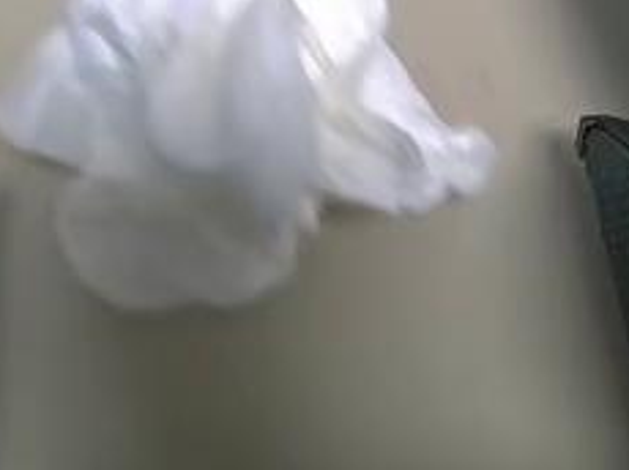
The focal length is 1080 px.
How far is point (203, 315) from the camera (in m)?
0.133
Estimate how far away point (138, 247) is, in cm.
13.8
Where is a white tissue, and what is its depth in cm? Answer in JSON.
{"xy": [220, 94], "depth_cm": 13.1}
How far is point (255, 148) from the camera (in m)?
0.130
